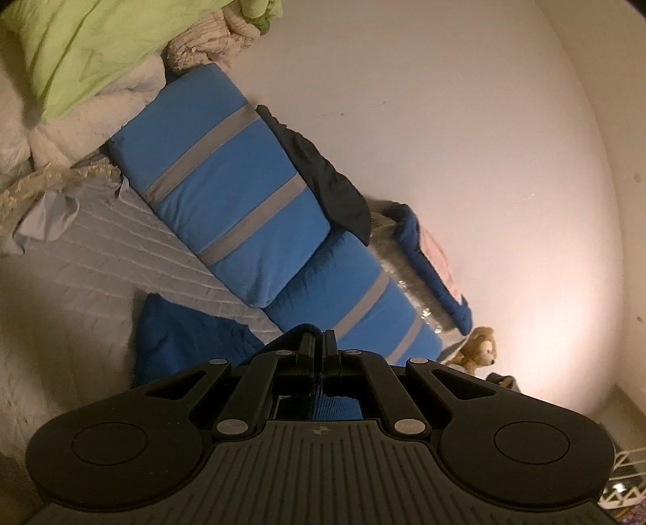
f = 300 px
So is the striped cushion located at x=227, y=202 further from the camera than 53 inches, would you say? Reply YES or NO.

NO

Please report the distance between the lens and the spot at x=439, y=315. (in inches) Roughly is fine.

Roughly 40 inches from the viewpoint.

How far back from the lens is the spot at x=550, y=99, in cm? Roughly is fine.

89 centimetres from the camera.

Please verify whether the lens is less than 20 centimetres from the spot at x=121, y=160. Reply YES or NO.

NO

